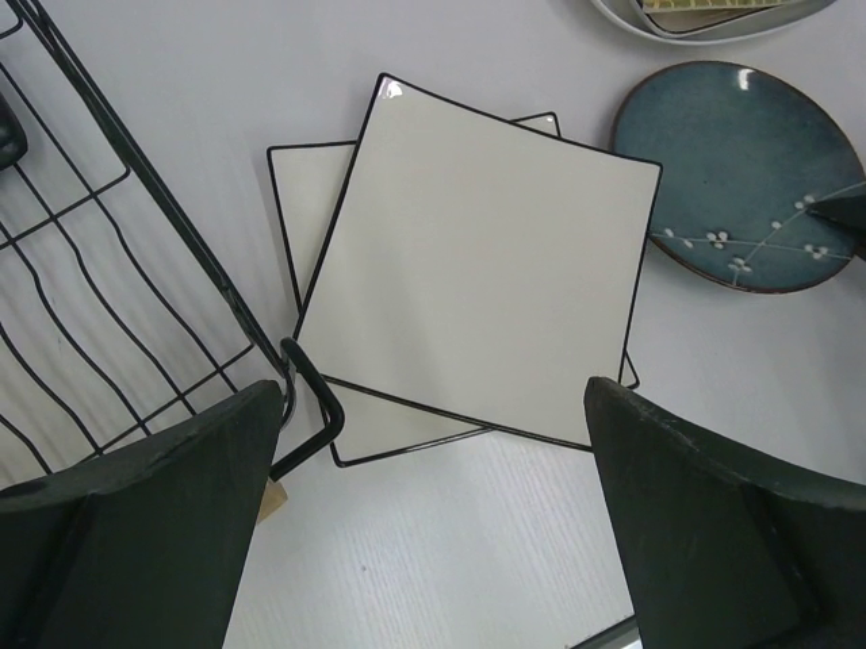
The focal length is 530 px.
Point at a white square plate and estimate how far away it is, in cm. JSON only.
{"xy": [474, 284], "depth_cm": 37.1}
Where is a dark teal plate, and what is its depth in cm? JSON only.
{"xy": [750, 152], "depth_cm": 43.4}
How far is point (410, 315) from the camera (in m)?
0.358
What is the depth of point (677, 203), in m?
0.411
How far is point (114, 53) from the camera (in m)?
0.366
